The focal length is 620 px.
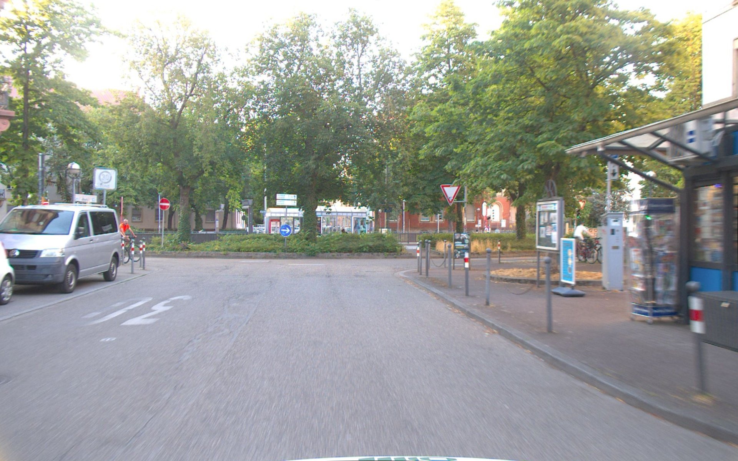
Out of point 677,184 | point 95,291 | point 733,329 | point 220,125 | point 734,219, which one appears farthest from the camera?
point 220,125

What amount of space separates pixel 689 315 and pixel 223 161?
28996 millimetres

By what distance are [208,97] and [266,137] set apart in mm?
3805

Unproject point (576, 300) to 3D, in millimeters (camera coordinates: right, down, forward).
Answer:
(3900, 1356, 11990)

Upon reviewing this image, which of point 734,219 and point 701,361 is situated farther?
point 734,219

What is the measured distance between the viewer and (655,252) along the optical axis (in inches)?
373

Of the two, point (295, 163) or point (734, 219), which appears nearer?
point (734, 219)

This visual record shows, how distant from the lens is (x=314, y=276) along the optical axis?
18208mm

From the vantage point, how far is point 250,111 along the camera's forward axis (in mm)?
34036

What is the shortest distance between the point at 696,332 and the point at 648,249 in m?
1.45

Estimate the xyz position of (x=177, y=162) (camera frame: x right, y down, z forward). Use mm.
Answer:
(-10331, -3218, 32414)

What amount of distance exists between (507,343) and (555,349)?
3.31 ft

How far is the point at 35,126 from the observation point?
77.5 ft

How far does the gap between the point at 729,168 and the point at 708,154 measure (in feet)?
1.05

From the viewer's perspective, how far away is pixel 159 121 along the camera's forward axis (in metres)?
31.9

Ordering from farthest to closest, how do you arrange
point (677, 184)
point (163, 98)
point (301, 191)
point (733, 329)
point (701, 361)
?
point (301, 191)
point (163, 98)
point (677, 184)
point (733, 329)
point (701, 361)

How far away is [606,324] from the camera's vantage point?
360 inches

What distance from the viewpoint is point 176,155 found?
109ft

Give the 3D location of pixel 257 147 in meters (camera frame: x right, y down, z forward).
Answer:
(-6.57, -4.20, 34.67)

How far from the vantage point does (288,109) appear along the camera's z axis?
1230 inches

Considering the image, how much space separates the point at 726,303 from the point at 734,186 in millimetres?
1605

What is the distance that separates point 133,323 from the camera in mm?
9646
